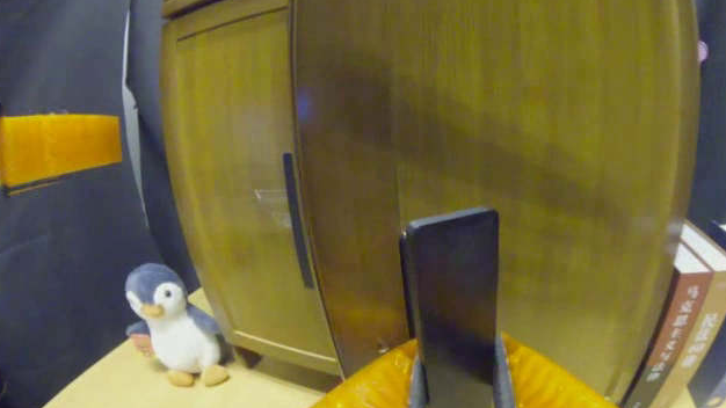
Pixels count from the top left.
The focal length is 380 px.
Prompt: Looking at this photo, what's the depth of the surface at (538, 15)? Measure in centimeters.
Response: 11.5 cm

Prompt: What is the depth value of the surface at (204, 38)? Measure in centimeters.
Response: 22.0 cm

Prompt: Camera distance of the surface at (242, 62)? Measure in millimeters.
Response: 222 mm

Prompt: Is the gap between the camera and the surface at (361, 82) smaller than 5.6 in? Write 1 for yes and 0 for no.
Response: 1

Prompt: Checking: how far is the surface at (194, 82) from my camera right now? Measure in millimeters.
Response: 238 mm

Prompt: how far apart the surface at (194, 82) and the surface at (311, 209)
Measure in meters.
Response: 0.193 m

